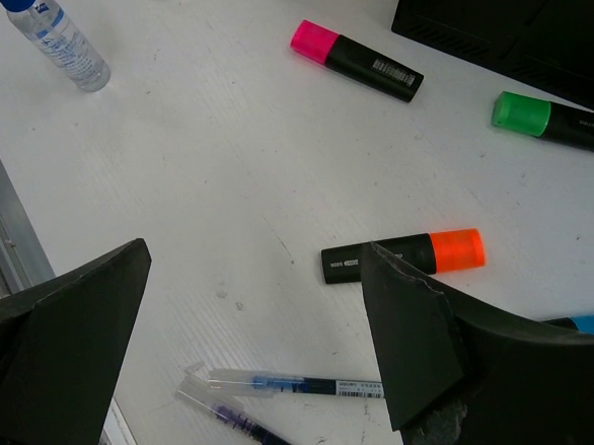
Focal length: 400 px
To push the orange cap at pixel column 457, row 247 toward the gripper, which side of it should your hand go on, left or right, as seen from the camera?
(A) left (B) right
B

Would a gripper nudging the orange cap at pixel column 457, row 247 straight to the image's vertical midline push it left or right?
(A) left (B) right
A

